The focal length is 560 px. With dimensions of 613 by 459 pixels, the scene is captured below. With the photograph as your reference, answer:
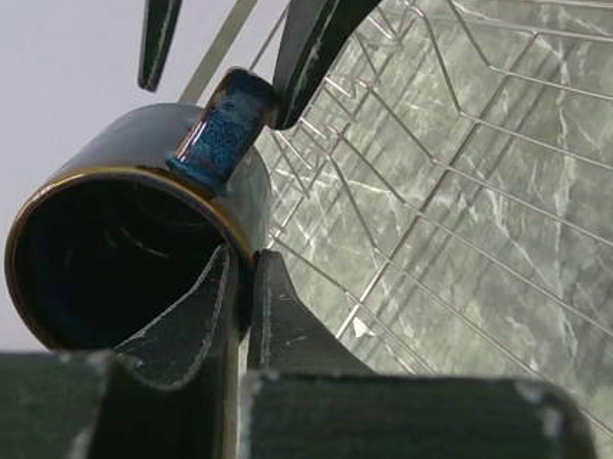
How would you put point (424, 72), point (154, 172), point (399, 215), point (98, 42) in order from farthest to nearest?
point (98, 42) > point (424, 72) > point (399, 215) > point (154, 172)

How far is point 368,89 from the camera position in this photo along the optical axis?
0.420 metres

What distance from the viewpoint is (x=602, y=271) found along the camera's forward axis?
0.258 m

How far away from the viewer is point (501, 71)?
0.343 m

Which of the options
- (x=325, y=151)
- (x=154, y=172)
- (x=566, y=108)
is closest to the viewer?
(x=154, y=172)

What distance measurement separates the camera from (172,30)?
0.127 meters

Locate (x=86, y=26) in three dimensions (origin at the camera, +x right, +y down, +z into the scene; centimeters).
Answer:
(-19.4, -17.9, 47.4)

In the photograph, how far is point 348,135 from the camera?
43.9cm

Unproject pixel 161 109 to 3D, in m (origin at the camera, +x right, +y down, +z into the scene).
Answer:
(-0.043, -0.036, 0.164)

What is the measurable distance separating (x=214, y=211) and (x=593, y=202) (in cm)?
21.4

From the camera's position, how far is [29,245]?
14.1cm

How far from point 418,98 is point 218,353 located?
342 mm

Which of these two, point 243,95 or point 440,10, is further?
point 440,10

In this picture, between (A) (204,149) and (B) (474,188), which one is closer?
(A) (204,149)

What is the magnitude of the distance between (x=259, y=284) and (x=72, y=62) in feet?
1.461

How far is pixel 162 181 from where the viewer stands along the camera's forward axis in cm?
12.5

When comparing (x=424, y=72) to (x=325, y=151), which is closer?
(x=424, y=72)

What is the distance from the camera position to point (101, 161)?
0.129 metres

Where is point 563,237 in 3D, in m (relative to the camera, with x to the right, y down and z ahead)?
(0.124, 0.003, 0.277)

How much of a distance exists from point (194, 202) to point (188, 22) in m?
0.440

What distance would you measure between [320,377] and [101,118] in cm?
52.8

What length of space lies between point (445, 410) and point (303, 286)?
37.6 centimetres

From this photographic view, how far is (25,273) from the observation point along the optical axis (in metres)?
0.141
